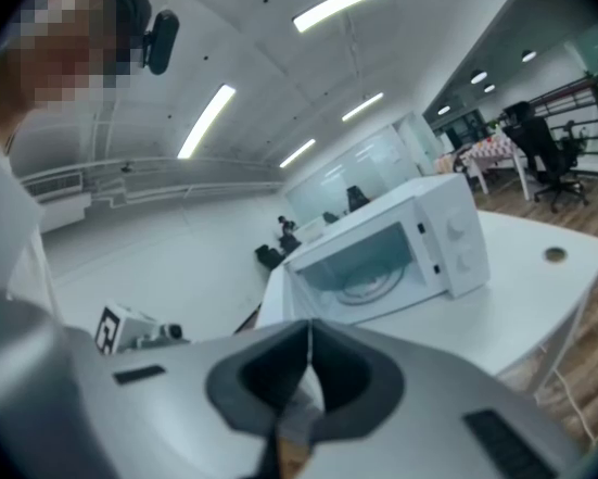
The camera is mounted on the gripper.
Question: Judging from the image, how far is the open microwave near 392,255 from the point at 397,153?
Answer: about 5.30 meters

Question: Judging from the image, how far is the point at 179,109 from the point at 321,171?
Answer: about 4.32 meters

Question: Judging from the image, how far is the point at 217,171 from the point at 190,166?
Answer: about 0.72 meters

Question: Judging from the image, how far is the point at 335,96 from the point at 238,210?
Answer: about 4.07 meters

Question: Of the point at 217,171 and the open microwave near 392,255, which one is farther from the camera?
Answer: the point at 217,171

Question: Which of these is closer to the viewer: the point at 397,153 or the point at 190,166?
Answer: the point at 190,166

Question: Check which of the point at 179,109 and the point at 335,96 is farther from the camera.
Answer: the point at 335,96

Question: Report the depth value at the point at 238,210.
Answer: about 4.17 meters

